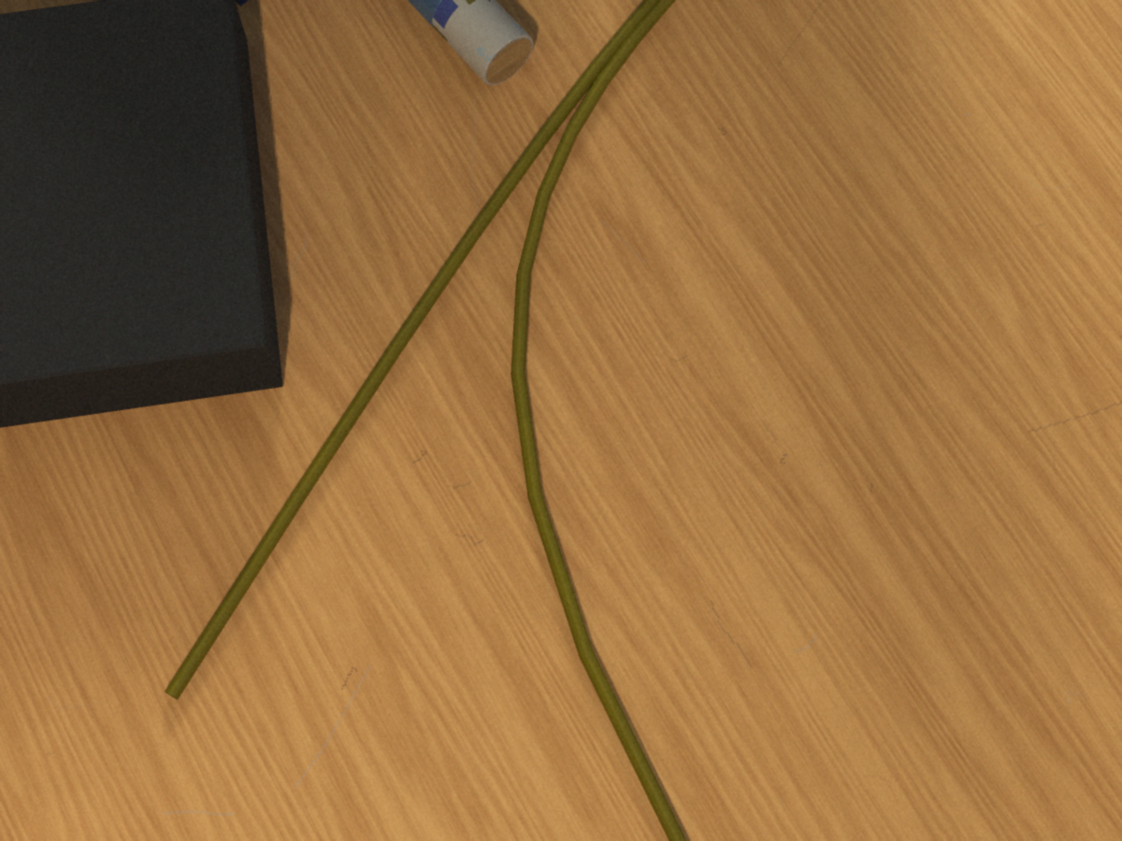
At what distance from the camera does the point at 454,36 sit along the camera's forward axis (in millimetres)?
565

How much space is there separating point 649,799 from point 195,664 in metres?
0.136

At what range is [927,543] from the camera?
51.9cm

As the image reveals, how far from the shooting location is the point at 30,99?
0.538 m

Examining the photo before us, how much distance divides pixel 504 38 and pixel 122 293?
0.147 m

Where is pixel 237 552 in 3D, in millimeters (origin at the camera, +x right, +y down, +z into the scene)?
(-96, 39, 520)

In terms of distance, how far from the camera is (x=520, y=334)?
0.539 meters

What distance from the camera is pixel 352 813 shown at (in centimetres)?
49.2

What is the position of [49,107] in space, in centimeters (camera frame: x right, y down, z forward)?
(-15.8, -9.6, 53.6)

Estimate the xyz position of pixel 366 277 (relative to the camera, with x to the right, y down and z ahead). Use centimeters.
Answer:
(-6.2, -4.5, 55.2)

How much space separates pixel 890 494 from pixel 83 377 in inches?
9.52

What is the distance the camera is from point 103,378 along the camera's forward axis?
1.680ft

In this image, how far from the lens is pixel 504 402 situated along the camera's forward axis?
536 millimetres

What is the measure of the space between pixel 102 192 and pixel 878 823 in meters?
0.294

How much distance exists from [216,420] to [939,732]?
23.5cm

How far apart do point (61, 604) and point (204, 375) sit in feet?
0.261

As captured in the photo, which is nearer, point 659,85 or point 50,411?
point 50,411

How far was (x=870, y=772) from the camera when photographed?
0.495 metres

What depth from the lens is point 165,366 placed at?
20.11 inches
